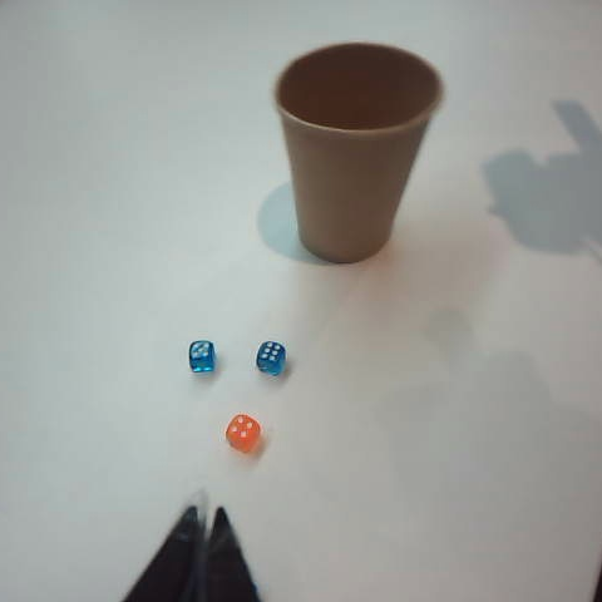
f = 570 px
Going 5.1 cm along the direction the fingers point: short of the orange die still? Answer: Yes.
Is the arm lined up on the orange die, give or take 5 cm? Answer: No.
